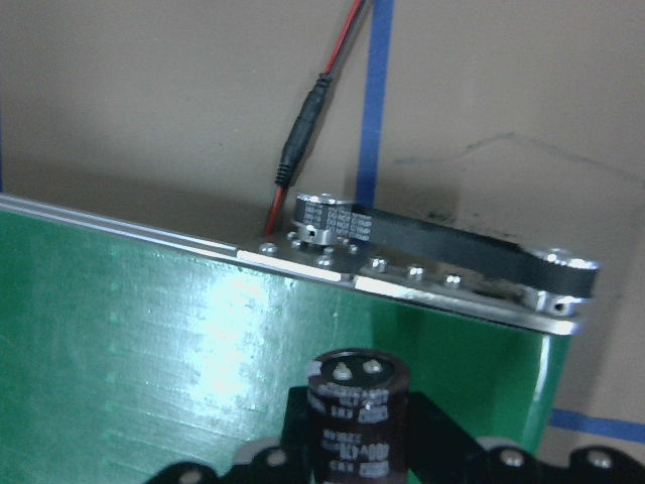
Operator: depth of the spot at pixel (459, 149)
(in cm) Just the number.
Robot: 22.9
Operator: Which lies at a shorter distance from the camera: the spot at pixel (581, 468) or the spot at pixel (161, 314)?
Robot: spot at pixel (581, 468)
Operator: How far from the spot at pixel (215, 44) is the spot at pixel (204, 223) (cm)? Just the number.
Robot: 9.8
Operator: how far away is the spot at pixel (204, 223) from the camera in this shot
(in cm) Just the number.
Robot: 27.0
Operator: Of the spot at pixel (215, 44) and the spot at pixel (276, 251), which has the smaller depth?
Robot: spot at pixel (276, 251)
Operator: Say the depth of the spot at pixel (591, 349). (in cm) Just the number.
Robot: 22.9
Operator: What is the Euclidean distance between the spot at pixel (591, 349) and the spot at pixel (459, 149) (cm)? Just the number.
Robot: 11.8
